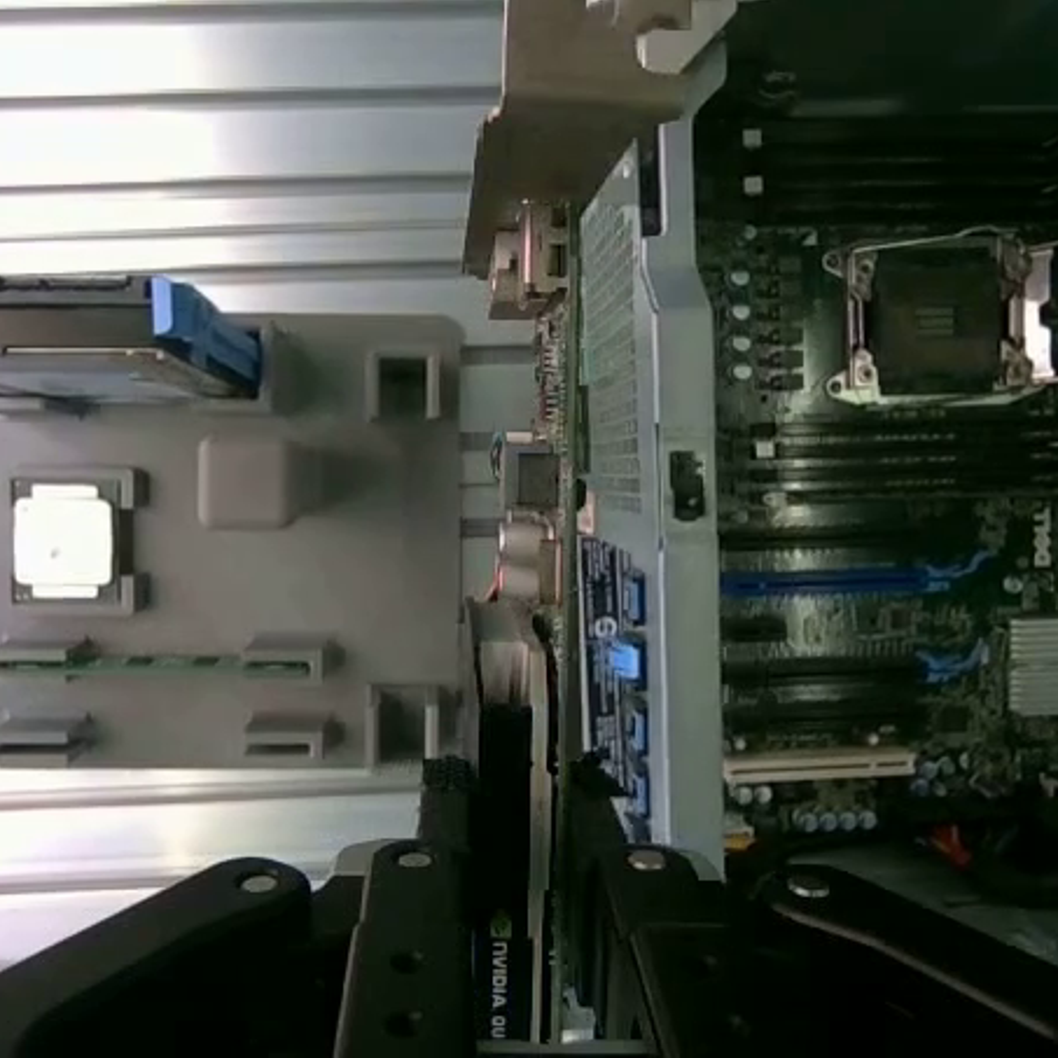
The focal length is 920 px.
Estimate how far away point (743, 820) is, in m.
0.410
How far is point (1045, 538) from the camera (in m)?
0.420
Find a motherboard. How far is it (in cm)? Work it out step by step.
Position in the image: (970, 402)
Edges: (958, 117), (958, 802)
Apparent size = 802 - 117 = 685 px
Real size ≈ 31.1 cm
Distance = focal length × real size / apparent size = 920 × 31.1 / 685 = 41.8 cm
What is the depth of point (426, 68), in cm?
42.1
